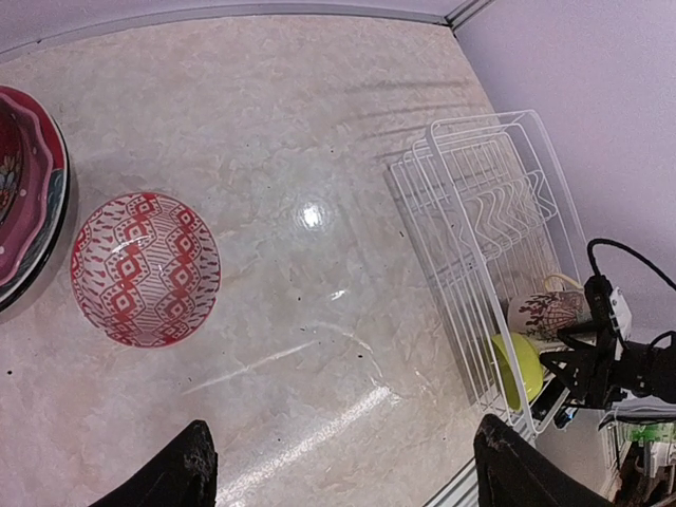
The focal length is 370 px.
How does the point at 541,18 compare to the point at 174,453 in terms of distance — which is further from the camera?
the point at 541,18

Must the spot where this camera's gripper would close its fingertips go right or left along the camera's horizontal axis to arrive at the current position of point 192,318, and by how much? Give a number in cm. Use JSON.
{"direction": "left", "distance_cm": 11.5}

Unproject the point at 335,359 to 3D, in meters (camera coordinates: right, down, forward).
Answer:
(-0.004, 0.115, 0.396)

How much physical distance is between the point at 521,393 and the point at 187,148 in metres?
0.468

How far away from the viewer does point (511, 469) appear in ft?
0.226

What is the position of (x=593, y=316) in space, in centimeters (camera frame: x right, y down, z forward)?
(28.3, 6.9, 34.7)

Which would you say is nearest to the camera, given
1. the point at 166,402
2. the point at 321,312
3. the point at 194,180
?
the point at 166,402

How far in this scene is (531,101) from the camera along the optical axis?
2.172 feet

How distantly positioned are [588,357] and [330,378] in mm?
301

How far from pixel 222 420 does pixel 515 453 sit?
31.8cm

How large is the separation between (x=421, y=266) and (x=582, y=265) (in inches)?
18.01

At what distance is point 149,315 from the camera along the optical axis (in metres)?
0.267

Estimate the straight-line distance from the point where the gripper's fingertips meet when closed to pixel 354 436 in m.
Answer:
0.333

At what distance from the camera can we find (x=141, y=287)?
0.262 m

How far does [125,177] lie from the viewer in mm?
320

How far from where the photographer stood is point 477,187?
58.3cm

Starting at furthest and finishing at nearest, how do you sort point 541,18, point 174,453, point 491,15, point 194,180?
point 491,15
point 541,18
point 194,180
point 174,453

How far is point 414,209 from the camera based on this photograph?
0.498 metres

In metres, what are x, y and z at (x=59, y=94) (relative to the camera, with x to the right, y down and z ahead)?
(-0.295, -0.168, 0.291)

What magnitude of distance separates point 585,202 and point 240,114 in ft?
2.184

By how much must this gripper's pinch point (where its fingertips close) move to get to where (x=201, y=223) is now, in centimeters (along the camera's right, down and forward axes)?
(-11.0, -7.5, 18.6)

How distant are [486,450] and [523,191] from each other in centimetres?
68.2

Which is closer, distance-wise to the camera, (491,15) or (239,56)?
(239,56)

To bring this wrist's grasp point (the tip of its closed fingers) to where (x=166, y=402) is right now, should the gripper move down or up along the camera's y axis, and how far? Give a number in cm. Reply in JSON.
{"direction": "down", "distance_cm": 8.6}

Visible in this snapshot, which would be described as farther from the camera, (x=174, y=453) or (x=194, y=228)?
(x=194, y=228)

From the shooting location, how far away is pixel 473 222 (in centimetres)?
55.9

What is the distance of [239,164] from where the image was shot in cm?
38.4
